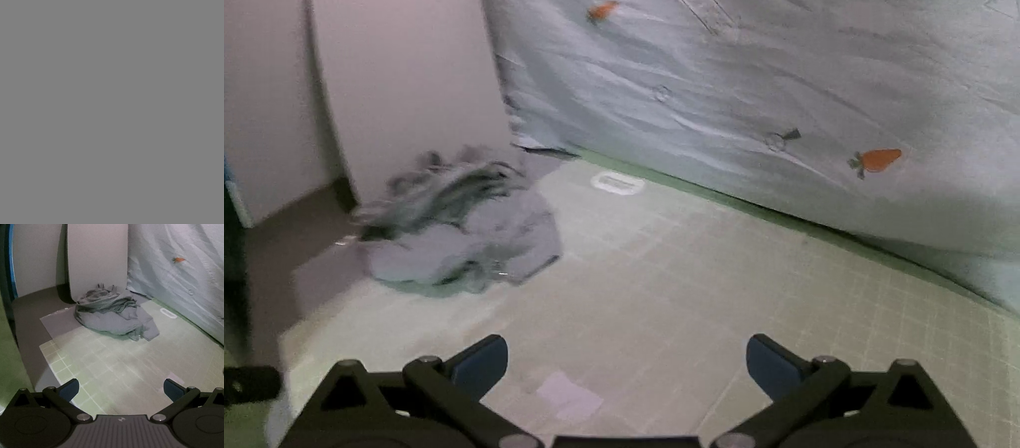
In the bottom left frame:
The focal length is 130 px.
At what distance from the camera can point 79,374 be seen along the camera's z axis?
32.2cm

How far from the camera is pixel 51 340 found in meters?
0.397

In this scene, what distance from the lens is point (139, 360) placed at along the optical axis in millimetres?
381

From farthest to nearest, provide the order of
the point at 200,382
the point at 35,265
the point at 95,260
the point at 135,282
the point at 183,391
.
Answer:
the point at 135,282 > the point at 95,260 > the point at 35,265 > the point at 200,382 > the point at 183,391

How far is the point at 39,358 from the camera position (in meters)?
0.336

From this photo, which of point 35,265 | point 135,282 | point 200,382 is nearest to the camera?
point 200,382

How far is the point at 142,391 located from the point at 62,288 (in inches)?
22.97

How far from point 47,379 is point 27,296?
0.410 metres

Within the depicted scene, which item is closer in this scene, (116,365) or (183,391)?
(183,391)

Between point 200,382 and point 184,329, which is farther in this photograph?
point 184,329

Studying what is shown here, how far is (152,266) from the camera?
1.991 ft

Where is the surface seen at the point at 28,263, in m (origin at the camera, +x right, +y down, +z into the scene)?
(-0.362, -0.324, 0.404)

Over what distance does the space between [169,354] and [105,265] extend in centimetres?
54.0

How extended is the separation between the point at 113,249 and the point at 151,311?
0.400 metres

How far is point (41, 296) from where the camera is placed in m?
0.523

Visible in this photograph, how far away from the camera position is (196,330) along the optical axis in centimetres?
54.4

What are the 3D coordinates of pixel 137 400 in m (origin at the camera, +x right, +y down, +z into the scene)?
(0.061, 0.155, 0.276)

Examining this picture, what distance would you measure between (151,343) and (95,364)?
8.42 inches

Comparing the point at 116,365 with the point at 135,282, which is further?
the point at 135,282

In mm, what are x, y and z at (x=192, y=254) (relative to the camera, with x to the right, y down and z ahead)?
(367, -409, 436)

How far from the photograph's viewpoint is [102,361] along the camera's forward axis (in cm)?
36.2

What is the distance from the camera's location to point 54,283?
55.0 cm

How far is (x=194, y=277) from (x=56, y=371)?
680mm
